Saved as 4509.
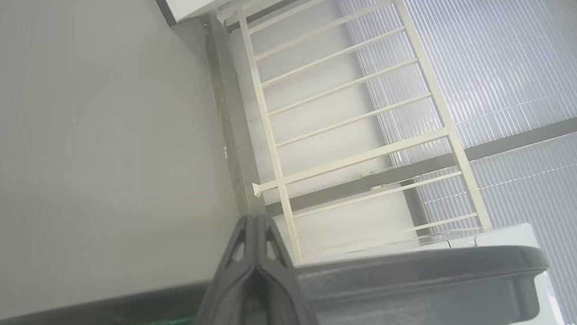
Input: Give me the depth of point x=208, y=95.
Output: 1237 mm
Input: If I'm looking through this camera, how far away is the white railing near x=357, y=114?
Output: 1183 mm
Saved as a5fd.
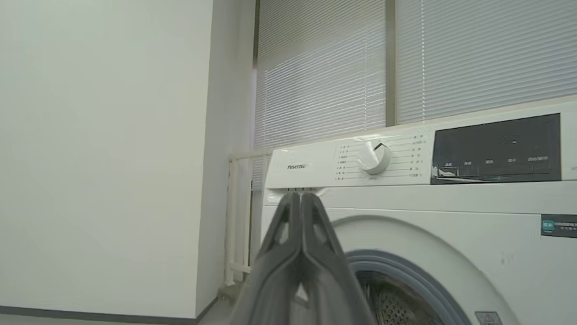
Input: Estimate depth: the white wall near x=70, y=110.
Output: 1618 mm
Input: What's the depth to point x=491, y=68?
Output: 1067 mm
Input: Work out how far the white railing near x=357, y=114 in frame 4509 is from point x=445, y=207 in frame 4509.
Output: 475 mm
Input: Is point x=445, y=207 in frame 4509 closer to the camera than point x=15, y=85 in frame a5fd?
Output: yes
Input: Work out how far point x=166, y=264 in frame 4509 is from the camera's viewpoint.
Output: 709 mm
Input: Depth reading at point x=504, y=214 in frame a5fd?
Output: 367 mm
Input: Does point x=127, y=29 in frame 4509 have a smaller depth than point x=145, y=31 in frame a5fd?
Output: yes
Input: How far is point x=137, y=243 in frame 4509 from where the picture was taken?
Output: 650 mm
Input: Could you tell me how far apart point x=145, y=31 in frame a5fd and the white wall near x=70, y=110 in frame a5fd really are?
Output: 560 mm
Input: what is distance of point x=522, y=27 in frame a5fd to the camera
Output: 1005 mm
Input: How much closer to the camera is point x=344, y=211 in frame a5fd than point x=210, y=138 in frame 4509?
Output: 606 mm
